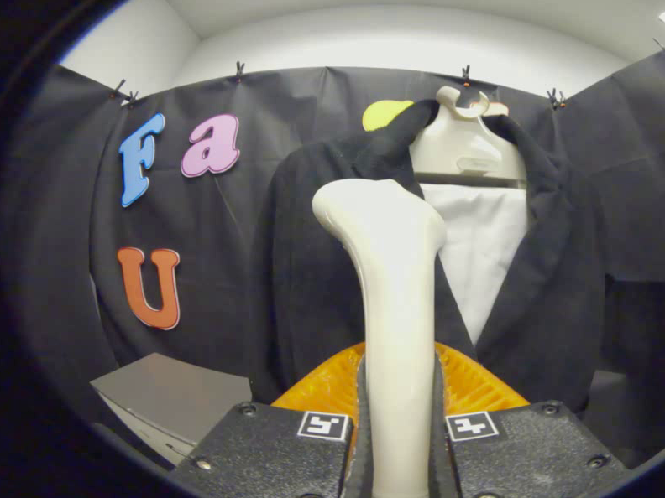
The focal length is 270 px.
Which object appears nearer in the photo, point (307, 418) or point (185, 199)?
point (307, 418)

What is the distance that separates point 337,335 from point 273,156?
63.6 centimetres

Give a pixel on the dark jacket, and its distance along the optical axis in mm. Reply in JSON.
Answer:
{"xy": [556, 290], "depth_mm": 187}

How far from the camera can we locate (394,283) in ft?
0.387

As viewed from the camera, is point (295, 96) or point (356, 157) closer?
point (356, 157)

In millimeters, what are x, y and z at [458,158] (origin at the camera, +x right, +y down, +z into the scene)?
(125, -109, 243)

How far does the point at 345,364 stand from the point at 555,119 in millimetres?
1121

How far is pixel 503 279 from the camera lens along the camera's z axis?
0.202m

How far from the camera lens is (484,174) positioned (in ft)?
0.763

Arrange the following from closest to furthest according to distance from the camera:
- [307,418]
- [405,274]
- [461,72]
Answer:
1. [307,418]
2. [405,274]
3. [461,72]

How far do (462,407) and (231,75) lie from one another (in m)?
1.095

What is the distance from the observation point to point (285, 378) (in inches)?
9.55

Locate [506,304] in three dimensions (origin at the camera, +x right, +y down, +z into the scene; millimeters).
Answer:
(142, 57, 188)

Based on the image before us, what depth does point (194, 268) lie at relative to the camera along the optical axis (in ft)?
2.320

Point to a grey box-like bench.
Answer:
[167,394]

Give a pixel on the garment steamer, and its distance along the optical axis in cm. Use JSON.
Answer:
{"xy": [390, 306], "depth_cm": 11.4}

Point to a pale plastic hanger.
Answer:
(466, 149)

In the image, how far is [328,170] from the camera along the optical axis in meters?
0.242

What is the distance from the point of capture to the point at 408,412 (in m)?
0.086

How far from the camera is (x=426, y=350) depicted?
0.104 metres

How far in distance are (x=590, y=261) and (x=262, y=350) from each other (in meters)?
0.359
